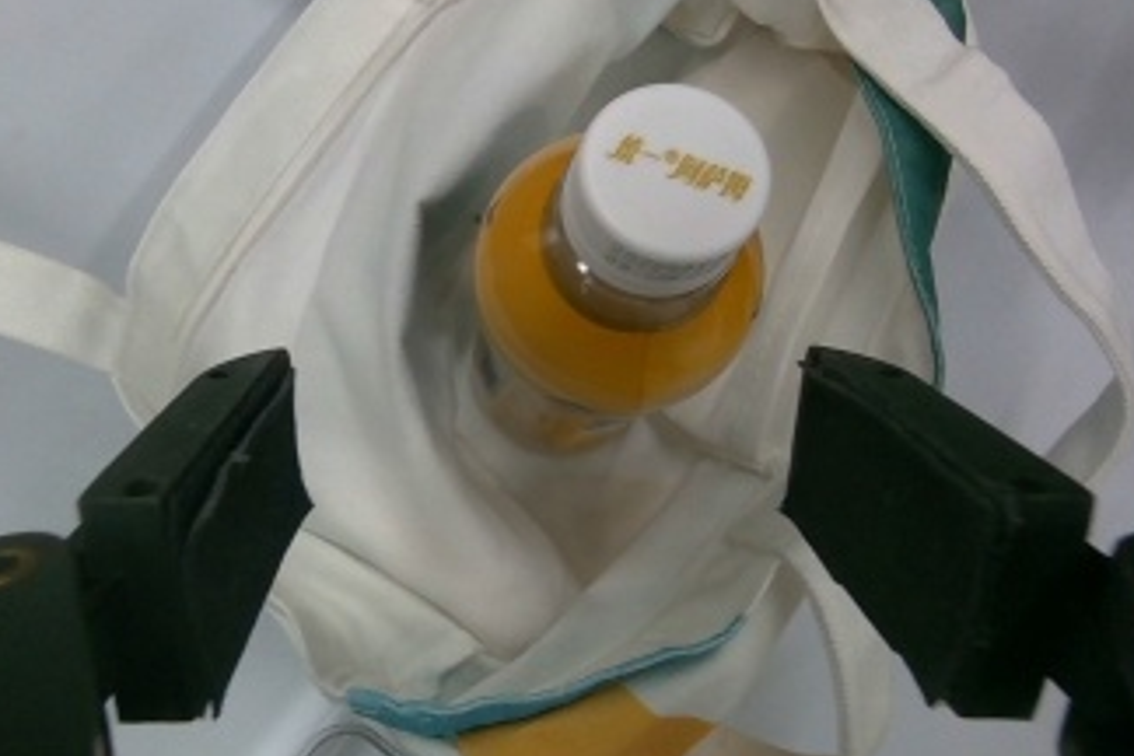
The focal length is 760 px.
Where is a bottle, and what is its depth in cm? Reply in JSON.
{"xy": [617, 271], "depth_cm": 12.1}
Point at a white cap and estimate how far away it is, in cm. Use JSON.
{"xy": [666, 187], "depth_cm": 11.3}
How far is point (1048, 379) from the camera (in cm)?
29.1
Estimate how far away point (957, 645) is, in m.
0.07
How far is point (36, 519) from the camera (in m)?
0.25
